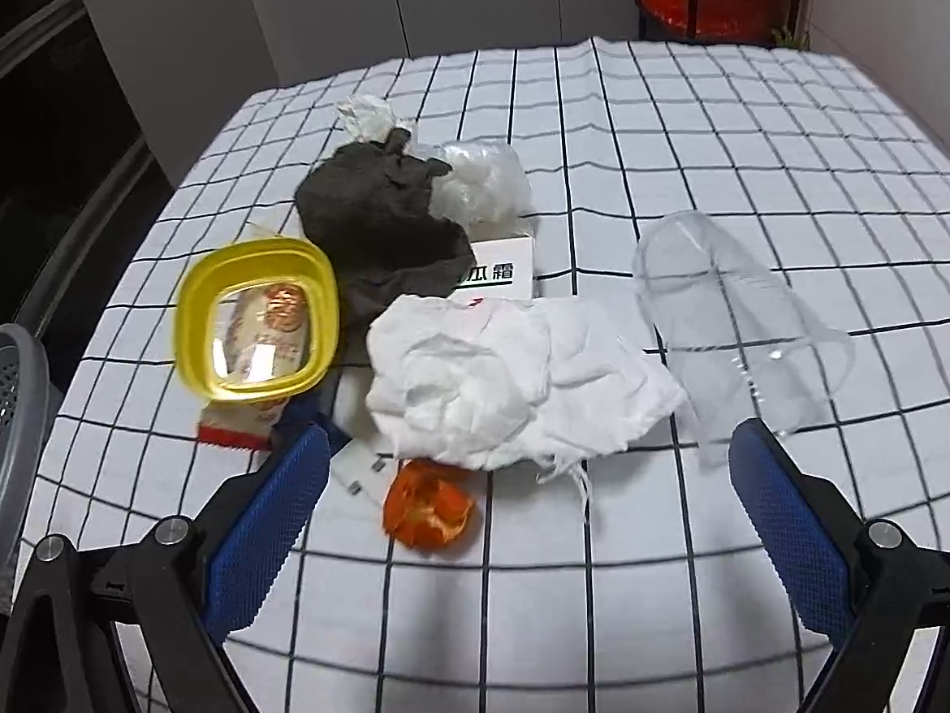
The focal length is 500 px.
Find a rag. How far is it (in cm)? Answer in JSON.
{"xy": [487, 383], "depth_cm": 16.4}
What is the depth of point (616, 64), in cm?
41.7
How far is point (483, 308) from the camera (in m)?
0.19
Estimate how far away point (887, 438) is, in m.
0.18
